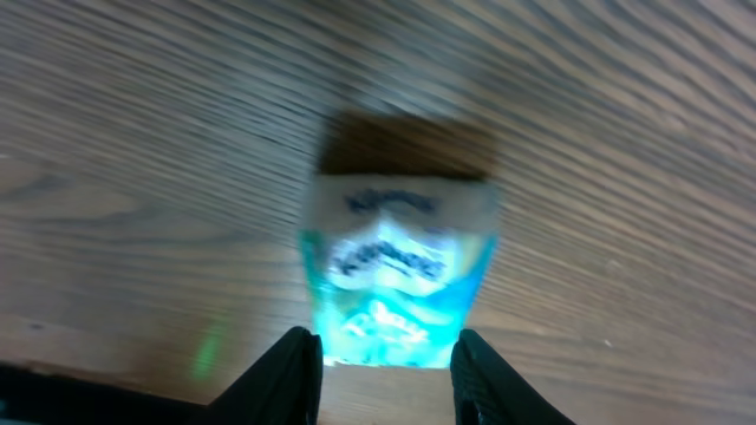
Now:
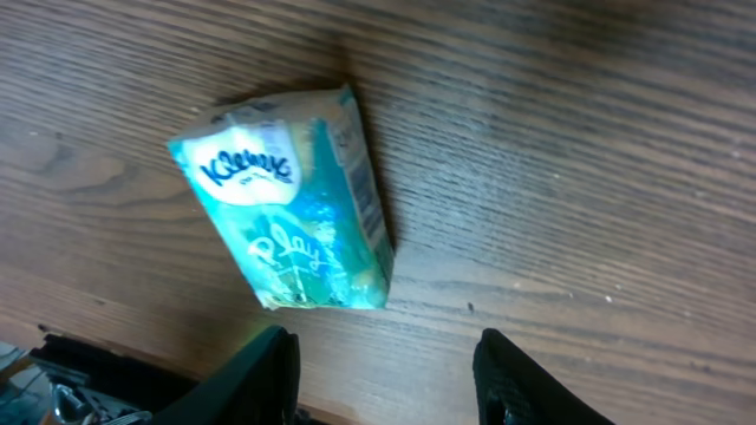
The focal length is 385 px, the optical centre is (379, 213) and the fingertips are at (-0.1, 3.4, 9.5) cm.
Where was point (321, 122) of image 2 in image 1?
[491, 236]
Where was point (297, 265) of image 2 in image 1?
[383, 334]
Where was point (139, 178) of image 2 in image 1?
[158, 219]
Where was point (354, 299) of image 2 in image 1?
[431, 362]
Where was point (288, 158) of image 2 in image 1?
[447, 264]
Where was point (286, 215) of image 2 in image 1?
[400, 300]
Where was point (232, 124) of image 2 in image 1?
[384, 221]
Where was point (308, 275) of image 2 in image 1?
[393, 343]
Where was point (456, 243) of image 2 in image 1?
[500, 300]
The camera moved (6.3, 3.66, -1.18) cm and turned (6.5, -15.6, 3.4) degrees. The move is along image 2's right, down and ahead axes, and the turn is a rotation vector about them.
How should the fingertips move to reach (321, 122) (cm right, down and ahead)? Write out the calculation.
Match in image 1: (491, 236)
Lens distortion: small
Without the rotation = (491, 236) rotated by (-6.5, 15.6, -3.4) degrees = (623, 275)
Shift in x = 623 - 321 = 302 px
Pixels from centre = 623 - 379 = 244 px
Depth = (focal length * move right - pixels from centre * move ahead) / shift = (385 * 6.3 - 244 * (-1.18)) / 302 = (2425.5 - (-287.92)) / 302 = 2713.42 / 302 = 9.0 cm
Right of the camera = (x - centre x) * depth / focal length = (321 - 379) * 9.0 / 385 = -1.4 cm
Down from the camera = (y - centre y) * depth / focal length = (122 - 213) * 9.0 / 385 = -2.1 cm
From the fingertips = (right, down, depth) - fingertips = (-1.4, -2.1, 9.0) - (-0.1, 3.4, 9.5) = (-1.3, -5.5, -0.5) cm
Between the fingers? no
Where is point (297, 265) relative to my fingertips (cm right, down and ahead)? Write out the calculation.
Match in image 1: (383, 334)
Lens distortion: small
Without the rotation = (383, 334) rotated by (-6.5, 15.6, -3.4) degrees = (503, 387)
Shift in x = 503 - 297 = 206 px
Pixels from centre = 503 - 379 = 124 px
Depth = (focal length * move right - pixels from centre * move ahead) / shift = (385 * 6.3 - 124 * (-1.18)) / 206 = (2425.5 - (-146.32)) / 206 = 2571.82 / 206 = 12.5 cm
Right of the camera = (x - centre x) * depth / focal length = (297 - 379) * 12.5 / 385 = -2.7 cm
Down from the camera = (y - centre y) * depth / focal length = (265 - 213) * 12.5 / 385 = 1.7 cm
From the fingertips = (right, down, depth) - fingertips = (-2.7, 1.7, 12.5) - (-0.1, 3.4, 9.5) = (-2.6, -1.7, 3.0) cm
Between the fingers? no
